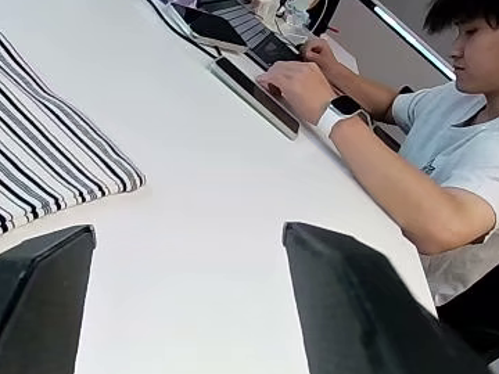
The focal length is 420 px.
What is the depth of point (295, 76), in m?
0.594
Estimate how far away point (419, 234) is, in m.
0.542
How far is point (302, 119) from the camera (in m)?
0.599
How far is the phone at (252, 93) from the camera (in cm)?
52.8
